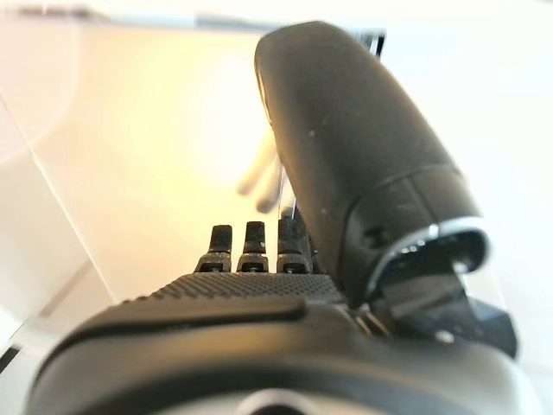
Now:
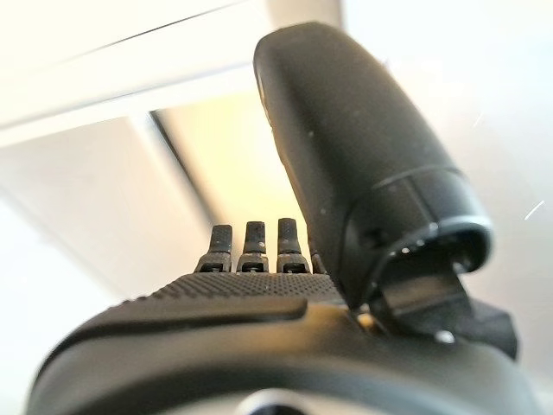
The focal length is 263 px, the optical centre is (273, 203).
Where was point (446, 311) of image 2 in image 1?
on the gripper
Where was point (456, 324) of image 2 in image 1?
on the gripper
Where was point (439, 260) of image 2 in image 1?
on the gripper
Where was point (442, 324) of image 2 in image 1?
on the gripper
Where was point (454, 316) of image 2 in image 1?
on the gripper
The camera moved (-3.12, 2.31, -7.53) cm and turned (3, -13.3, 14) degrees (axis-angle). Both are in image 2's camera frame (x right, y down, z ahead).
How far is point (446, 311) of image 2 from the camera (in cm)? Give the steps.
Match in image 1: it moves with the camera, so can't triangulate
Depth by eye ~ 4.7 cm
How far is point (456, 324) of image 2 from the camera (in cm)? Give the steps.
Match in image 1: it moves with the camera, so can't triangulate
Depth by eye ~ 4.7 cm
